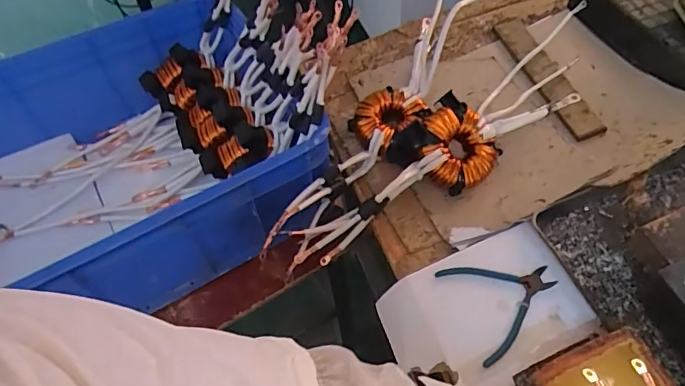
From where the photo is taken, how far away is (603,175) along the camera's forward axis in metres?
0.660

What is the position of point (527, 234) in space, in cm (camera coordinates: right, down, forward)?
(24.9, 5.5, 64.0)

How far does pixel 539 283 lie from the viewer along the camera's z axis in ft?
1.991

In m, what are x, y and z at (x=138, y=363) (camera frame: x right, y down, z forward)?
(-0.092, 0.078, 0.233)

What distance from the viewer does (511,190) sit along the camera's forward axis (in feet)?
2.374

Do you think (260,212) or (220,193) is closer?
(220,193)

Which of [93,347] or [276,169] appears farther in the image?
[276,169]

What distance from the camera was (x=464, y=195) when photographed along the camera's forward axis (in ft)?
2.374

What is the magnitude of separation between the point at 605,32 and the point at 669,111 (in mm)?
200

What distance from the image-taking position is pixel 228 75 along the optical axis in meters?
0.848

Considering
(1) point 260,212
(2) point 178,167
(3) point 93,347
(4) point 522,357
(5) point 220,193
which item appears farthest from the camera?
(2) point 178,167

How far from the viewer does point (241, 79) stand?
832 mm

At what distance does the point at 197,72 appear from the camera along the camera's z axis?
32.17 inches

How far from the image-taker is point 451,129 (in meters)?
0.698

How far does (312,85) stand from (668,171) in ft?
1.756

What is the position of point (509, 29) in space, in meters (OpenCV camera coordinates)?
(0.318, -0.312, 0.899)

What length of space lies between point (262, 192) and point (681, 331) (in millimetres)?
546

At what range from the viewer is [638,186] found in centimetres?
63.2

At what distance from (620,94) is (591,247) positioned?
0.330 metres

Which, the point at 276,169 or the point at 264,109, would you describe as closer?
the point at 276,169

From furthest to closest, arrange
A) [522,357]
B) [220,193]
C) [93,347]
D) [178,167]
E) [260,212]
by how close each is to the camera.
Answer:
[178,167] > [260,212] > [220,193] > [522,357] > [93,347]

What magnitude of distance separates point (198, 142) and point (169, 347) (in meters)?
0.573

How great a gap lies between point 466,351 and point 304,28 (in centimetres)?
46.4
